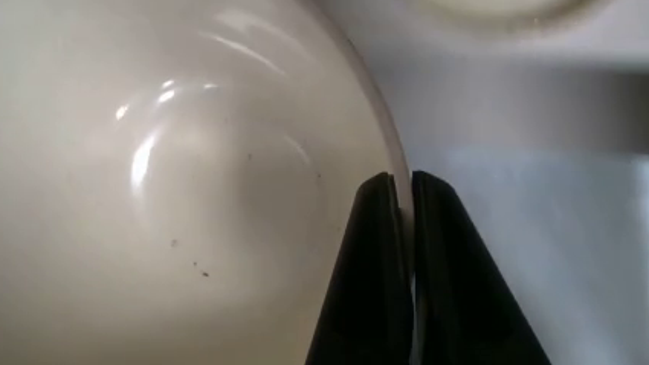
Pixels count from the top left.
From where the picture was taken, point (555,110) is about 52.4 cm away.
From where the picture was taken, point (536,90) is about 53.0 cm away.
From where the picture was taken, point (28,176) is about 17.2 cm away.
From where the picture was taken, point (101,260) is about 18.4 cm away.
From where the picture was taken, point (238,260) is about 18.7 cm away.
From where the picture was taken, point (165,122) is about 18.7 cm away.
